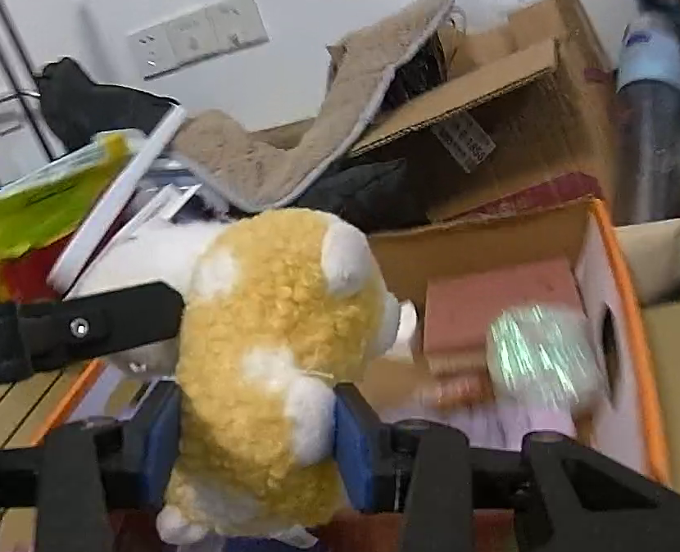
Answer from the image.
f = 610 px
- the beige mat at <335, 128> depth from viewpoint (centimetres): 54.3
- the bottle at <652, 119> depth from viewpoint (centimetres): 46.1
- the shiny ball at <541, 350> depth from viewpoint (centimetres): 29.4
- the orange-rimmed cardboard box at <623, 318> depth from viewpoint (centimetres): 28.7
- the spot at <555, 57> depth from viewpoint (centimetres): 43.3
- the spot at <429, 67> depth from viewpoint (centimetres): 65.1
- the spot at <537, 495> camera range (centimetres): 7.9
